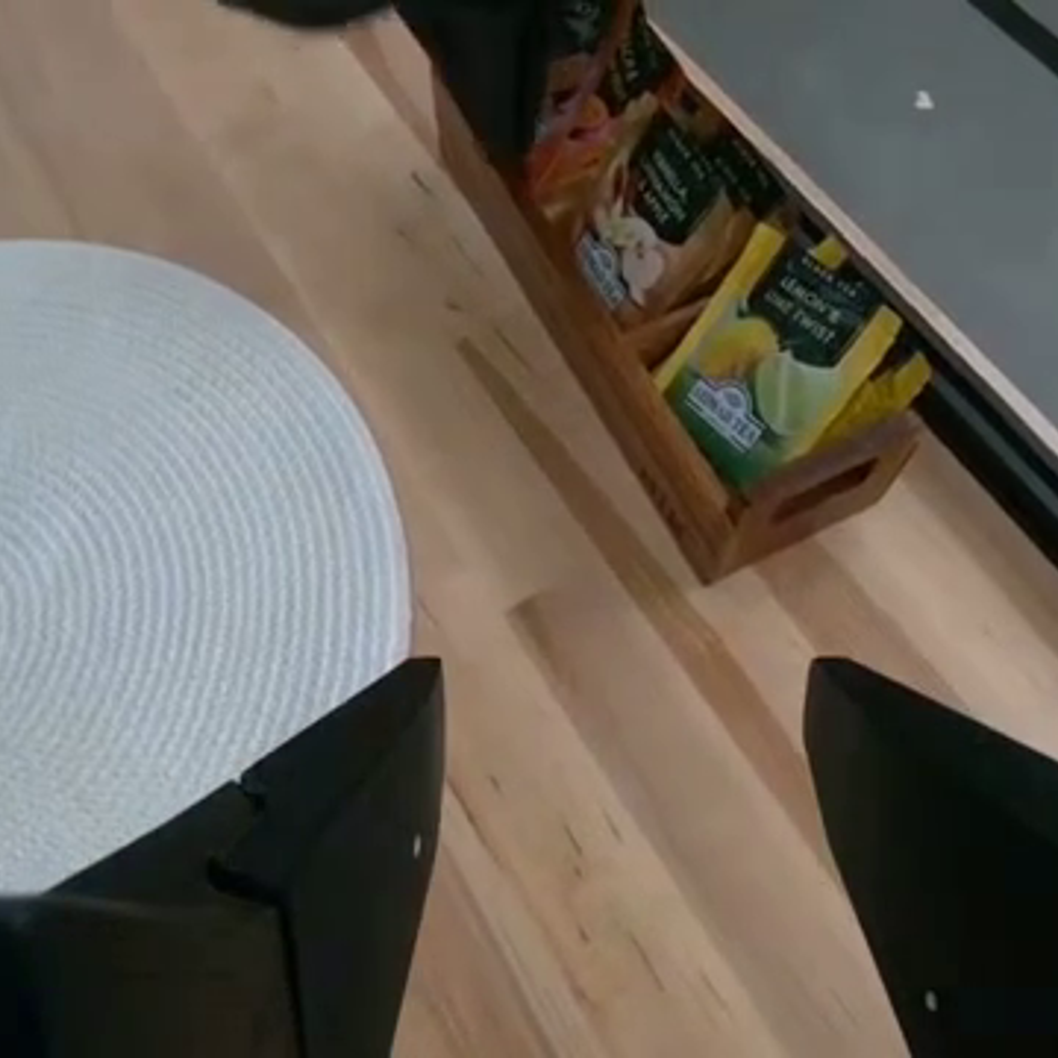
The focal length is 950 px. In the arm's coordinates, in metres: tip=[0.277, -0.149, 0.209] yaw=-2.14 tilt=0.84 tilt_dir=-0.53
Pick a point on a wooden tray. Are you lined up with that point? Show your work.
Wooden tray: pixel (689, 471)
Going straight down, the gripper lands at: (607, 908)
Gap right in the image ~ 0.029 m
Gap up in the image ~ 0.134 m
Image right, in the arm's axes = (cos(yaw), sin(yaw)) = (cos(-2.14), sin(-2.14)) = (-0.539, -0.842)
Image up, in the arm's axes = (-sin(yaw), cos(yaw)) = (0.842, -0.539)
Move = gap right * image right + gap up * image up = 0.029 * (-0.539, -0.842) + 0.134 * (0.842, -0.539) = (0.097, -0.097) m
Target = tip + move = (0.277, -0.149) + (0.097, -0.097) = (0.374, -0.246) m
Distance to move = sqrt(0.097**2 + (-0.097)**2) = 0.137 m
Lined up (within 0.02 m)? 0.137 >= 0.02, so no
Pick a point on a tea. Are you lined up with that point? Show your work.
Tea: pixel (777, 351)
Going straight down, the gripper lands at: (607, 908)
Gap right in the image ~ 0.059 m
Gap up in the image ~ 0.169 m
Image right, in the arm's axes = (cos(yaw), sin(yaw)) = (cos(-2.14), sin(-2.14)) = (-0.539, -0.842)
Image up, in the arm's axes = (-sin(yaw), cos(yaw)) = (0.842, -0.539)
Move = gap right * image right + gap up * image up = 0.059 * (-0.539, -0.842) + 0.169 * (0.842, -0.539) = (0.110, -0.141) m
Target = tip + move = (0.277, -0.149) + (0.110, -0.141) = (0.387, -0.290) m
Distance to move = sqrt(0.110**2 + (-0.141)**2) = 0.179 m
Lined up (within 0.02 m)? 0.179 >= 0.02, so no
